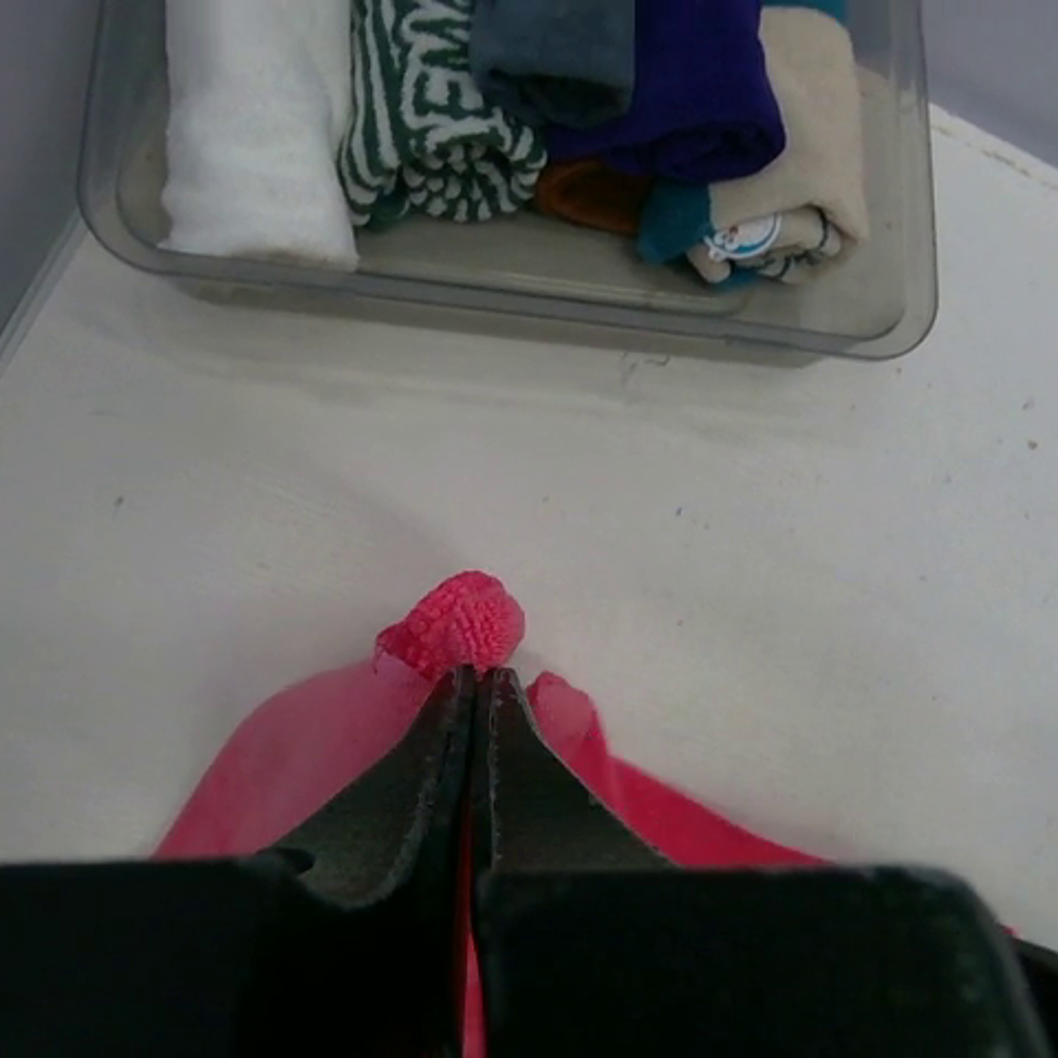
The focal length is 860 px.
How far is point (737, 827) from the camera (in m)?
0.46
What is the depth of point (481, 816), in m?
0.09
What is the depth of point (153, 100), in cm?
41.9
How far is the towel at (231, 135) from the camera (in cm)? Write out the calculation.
Real span: about 8.0 cm
Opposite edges: (168, 135), (340, 135)
Apparent span = 340 - 168 = 172 px
Depth = focal length * real span / apparent span = 860 * 8.0 / 172 = 40.0 cm
